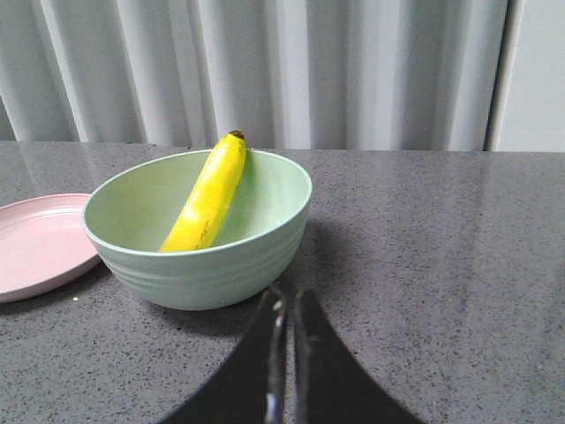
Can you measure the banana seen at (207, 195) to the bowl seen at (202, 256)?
5.4 in.
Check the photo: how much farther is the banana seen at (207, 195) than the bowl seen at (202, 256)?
5.0 in.
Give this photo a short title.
Fruit on a speckled surface
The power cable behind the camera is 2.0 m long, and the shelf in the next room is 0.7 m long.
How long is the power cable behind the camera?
The power cable is 2.0 m long.
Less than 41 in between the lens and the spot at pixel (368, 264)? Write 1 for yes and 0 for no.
1
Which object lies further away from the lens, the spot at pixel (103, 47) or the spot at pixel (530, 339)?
The spot at pixel (103, 47).
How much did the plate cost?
Can't tell from the photo
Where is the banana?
In the pale green bowl
